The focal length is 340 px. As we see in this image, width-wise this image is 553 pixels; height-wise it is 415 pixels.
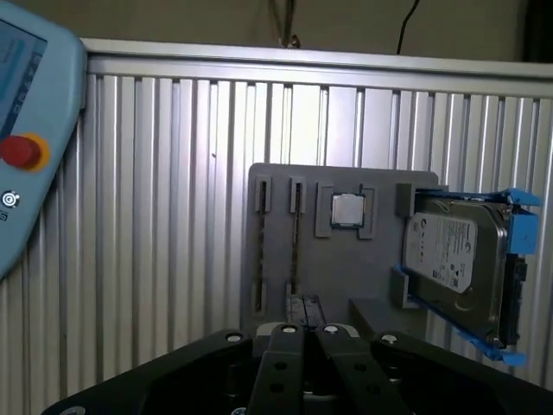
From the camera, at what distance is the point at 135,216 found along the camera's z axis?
371mm

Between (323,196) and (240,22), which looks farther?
(240,22)

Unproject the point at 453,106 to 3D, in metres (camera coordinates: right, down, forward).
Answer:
(0.193, -0.115, 0.372)

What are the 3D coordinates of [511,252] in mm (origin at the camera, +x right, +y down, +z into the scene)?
(153, 26, 220)

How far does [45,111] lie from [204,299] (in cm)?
24.7

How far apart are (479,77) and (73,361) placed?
1.804 feet

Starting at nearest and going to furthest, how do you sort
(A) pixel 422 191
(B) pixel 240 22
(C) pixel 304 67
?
(A) pixel 422 191
(C) pixel 304 67
(B) pixel 240 22

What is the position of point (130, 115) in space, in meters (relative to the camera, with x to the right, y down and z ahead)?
(-0.156, -0.102, 0.360)

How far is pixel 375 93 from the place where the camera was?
367 millimetres

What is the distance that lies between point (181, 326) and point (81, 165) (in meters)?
0.206

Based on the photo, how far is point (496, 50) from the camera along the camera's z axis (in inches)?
43.17

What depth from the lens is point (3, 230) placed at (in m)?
0.332

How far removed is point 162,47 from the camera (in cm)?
35.2

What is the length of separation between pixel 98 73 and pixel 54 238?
0.599 feet

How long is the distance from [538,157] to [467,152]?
8.3 cm

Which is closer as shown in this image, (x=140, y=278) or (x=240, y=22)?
(x=140, y=278)

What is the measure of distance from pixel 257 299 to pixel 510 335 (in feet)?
0.723

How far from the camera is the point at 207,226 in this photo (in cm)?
37.2

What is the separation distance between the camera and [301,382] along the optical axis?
8.6 centimetres

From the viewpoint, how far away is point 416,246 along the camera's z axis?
34.1 cm

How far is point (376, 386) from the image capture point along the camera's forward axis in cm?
8.2

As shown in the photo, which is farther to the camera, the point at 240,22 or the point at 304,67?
the point at 240,22

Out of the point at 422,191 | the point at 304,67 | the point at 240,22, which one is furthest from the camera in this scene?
the point at 240,22
